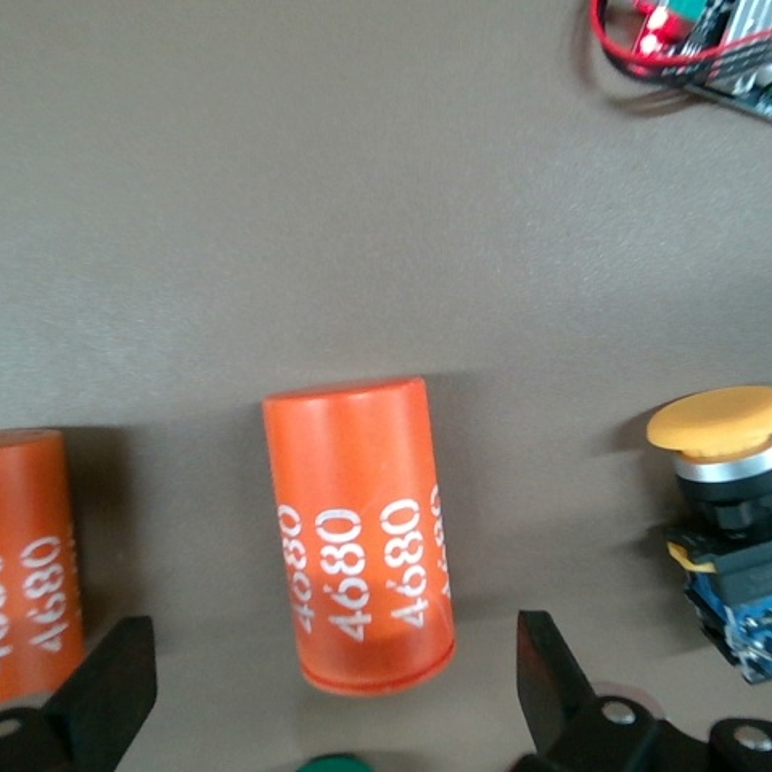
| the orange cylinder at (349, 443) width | 4.4 cm |
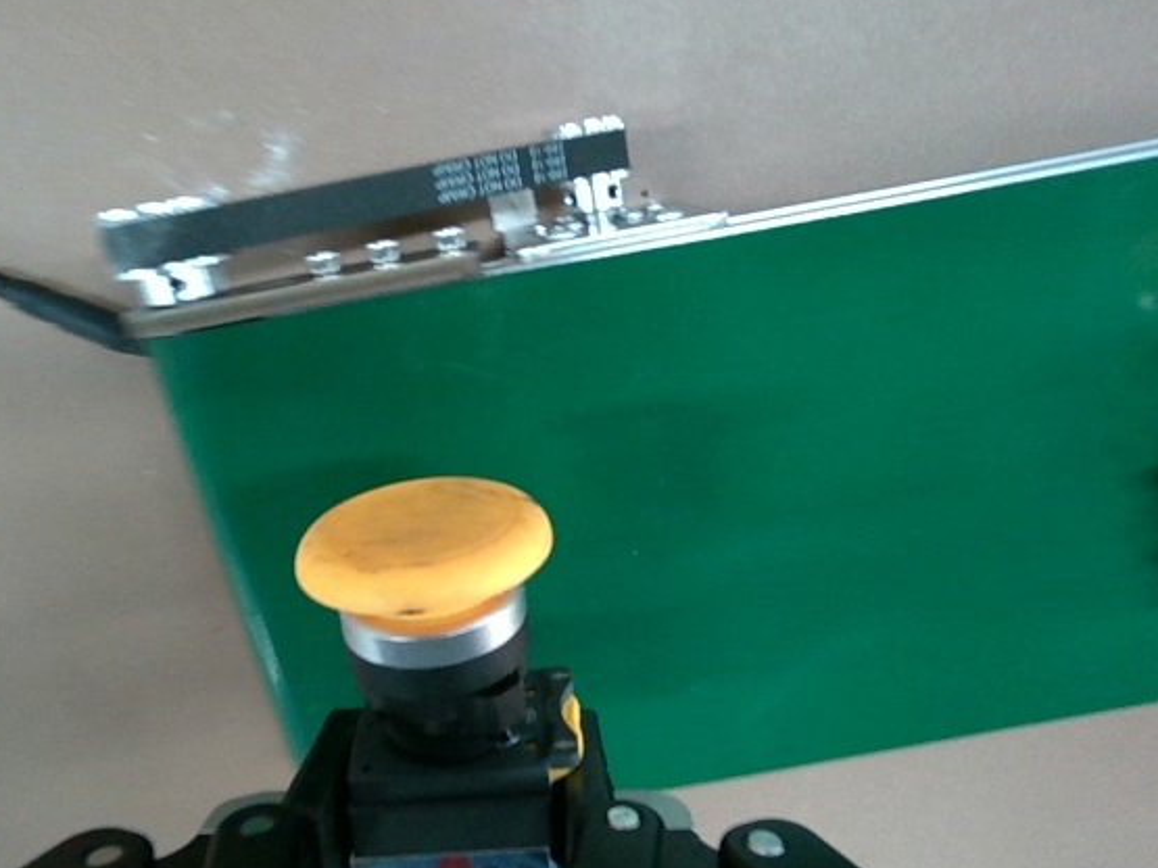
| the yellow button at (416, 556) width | 3.8 cm |
